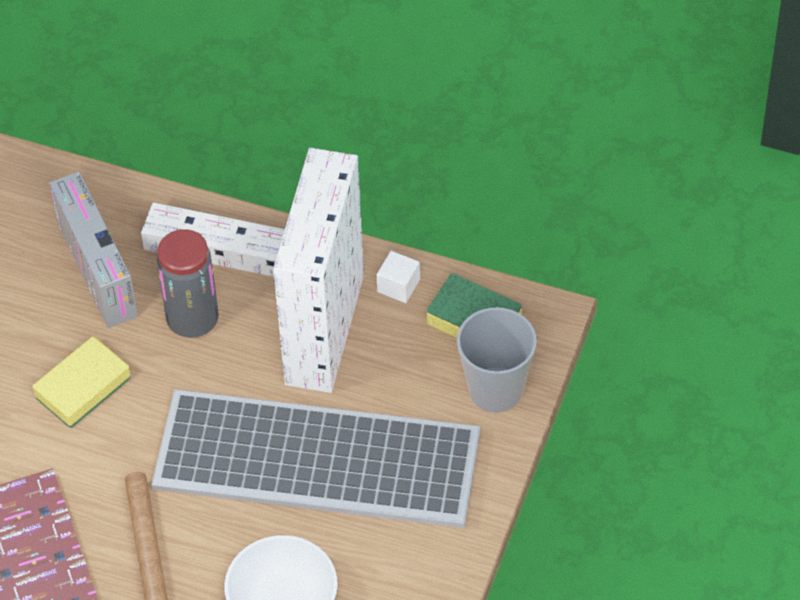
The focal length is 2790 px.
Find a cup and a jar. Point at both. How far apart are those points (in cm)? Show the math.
Cup: at (496, 357), depth ≈ 324.3 cm
Jar: at (187, 283), depth ≈ 319.4 cm
Difference across the image ≈ 36.5 cm
Depth difference = 324.3 - 319.4 = 4.9 cm
Straight-line distance = √(difference across the image² + depth difference²) = √(36.5² + 4.9²) = 36.8 cm
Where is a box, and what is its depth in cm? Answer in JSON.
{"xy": [219, 236], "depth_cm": 333.1}
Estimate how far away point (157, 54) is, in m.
4.560
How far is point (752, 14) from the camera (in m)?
4.583
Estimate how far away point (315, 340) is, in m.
3.160
